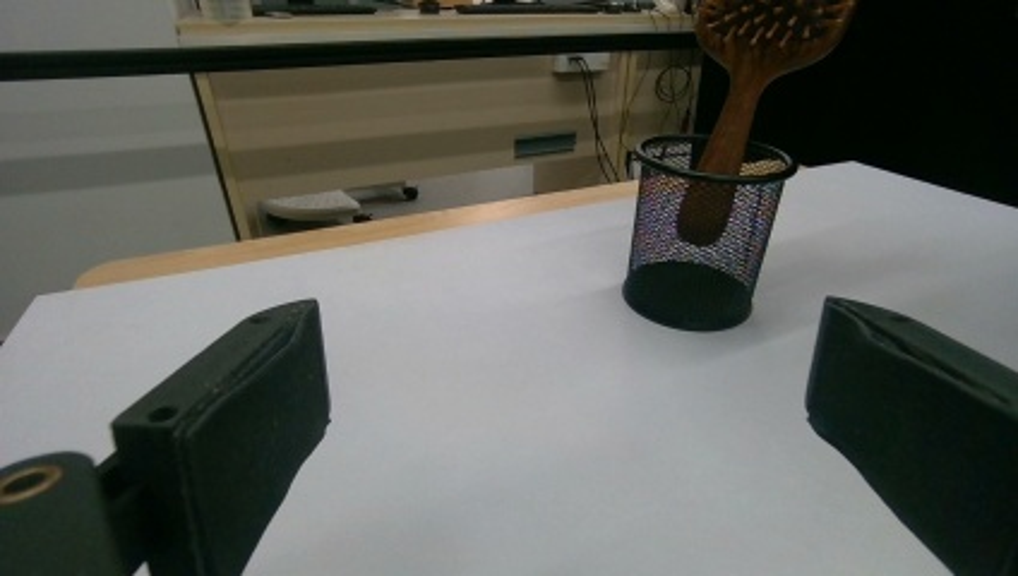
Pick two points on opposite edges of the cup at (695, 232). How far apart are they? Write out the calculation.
Physical size ≈ 7.6 cm
Edge pixels: (634, 224), (767, 242)
Apparent size = √((767 − 634)² + (242 − 224)²) = 134 px
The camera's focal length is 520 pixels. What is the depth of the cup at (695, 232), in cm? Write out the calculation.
Distance from the camera = focal length × physical size ÷ apparent size = 520 × 7.6 ÷ 134 = 29.5 cm
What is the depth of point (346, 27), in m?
1.23
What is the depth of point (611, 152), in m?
1.71
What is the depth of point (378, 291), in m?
0.36
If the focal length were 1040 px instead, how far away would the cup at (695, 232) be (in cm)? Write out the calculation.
Distance from the camera = focal length × physical size ÷ apparent size = 1040 × 7.6 ÷ 134 = 59.0 cm
